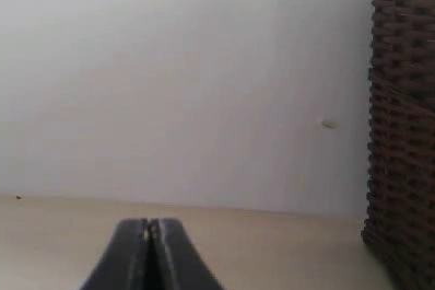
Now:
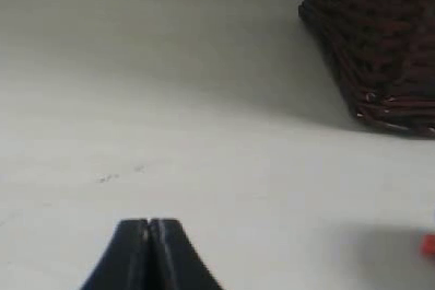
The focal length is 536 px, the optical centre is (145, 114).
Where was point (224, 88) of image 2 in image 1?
out of view
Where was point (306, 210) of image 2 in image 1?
out of view
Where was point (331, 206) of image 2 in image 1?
out of view
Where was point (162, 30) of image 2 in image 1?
[226, 254]
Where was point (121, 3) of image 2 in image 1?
[187, 227]
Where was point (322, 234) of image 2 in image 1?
out of view
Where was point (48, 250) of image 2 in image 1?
out of view
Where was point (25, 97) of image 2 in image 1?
out of view
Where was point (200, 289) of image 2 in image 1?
on the gripper
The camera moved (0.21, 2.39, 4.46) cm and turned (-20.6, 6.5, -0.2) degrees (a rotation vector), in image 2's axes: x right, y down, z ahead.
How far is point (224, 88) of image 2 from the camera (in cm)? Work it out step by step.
Match in image 1: out of view, so can't triangulate
Depth: about 48.3 cm
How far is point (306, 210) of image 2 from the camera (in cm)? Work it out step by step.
Match in image 1: out of view, so can't triangulate
Depth: about 36.6 cm
